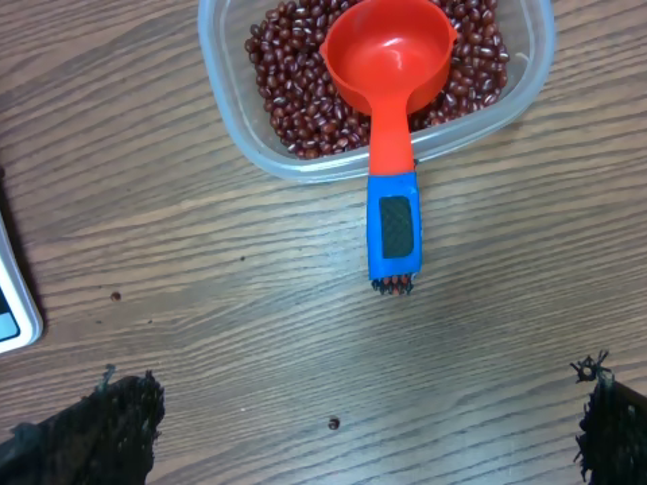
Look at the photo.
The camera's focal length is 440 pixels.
The planar move that aligns the end effector with the red scoop seen at 384,61 is 0.002m to the right and 0.061m up.
Measured along the approach axis, the fingertips are short of the red scoop seen at 384,61 by 0.190m.
